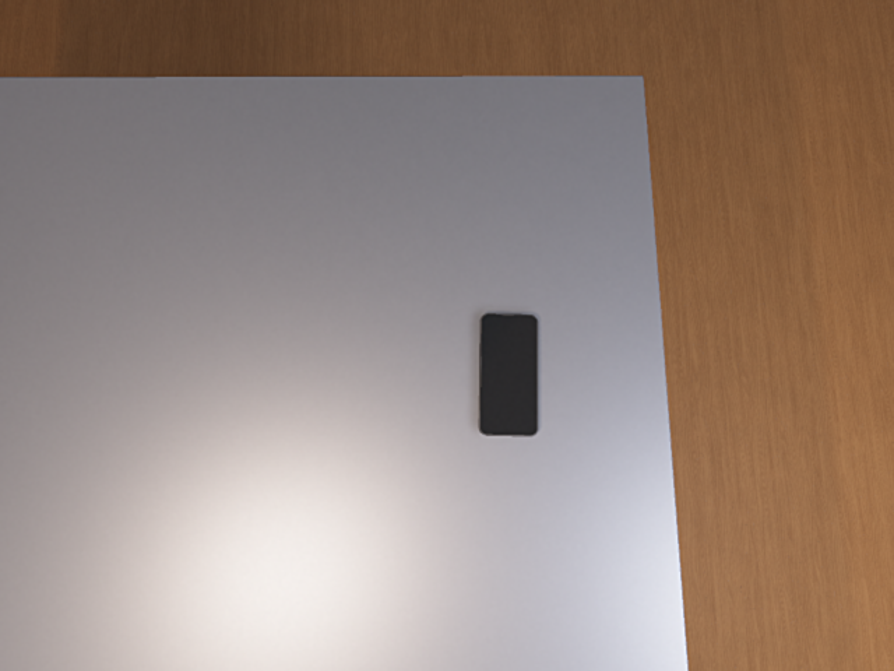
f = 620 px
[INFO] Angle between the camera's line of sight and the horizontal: 81°
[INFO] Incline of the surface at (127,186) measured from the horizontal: 0°
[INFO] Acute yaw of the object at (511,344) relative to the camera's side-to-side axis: 89°
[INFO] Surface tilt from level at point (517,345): 0°
